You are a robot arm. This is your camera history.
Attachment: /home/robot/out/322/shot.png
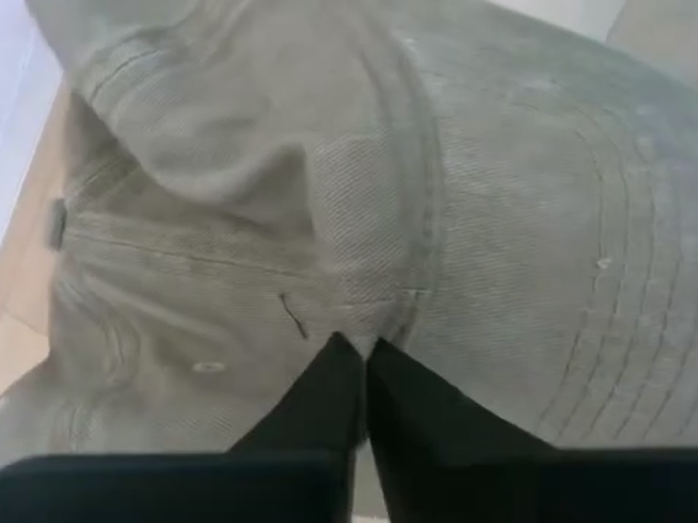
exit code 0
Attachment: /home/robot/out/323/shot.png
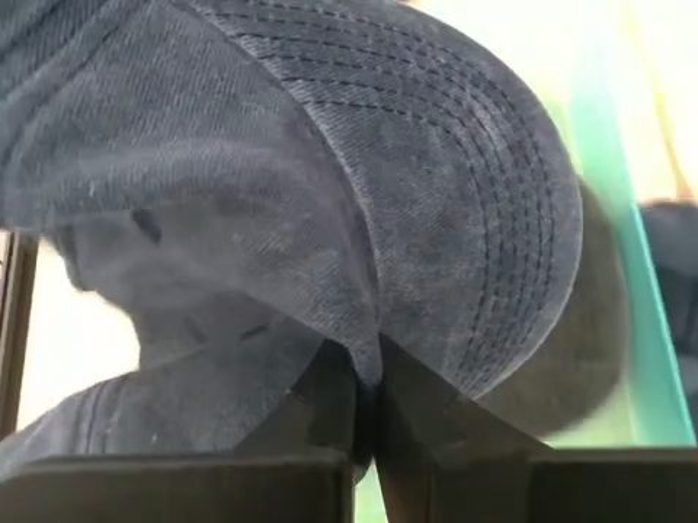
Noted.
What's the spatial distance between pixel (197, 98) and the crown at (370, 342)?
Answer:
2.4 inches
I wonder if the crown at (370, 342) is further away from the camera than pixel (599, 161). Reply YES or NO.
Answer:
NO
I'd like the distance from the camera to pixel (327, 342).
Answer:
4.0 inches
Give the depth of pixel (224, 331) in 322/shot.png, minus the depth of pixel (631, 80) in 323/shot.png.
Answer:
-5.4 inches
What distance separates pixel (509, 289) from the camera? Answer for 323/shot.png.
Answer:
4.9 inches
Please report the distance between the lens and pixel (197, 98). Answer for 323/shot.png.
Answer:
3.8 inches
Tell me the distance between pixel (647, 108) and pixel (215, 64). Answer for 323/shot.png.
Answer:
10.1 inches
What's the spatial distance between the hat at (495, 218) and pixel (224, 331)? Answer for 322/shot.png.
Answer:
3.2 inches
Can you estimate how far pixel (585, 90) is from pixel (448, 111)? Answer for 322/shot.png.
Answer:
1.5 inches
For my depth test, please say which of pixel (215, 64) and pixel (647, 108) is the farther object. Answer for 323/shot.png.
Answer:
pixel (647, 108)
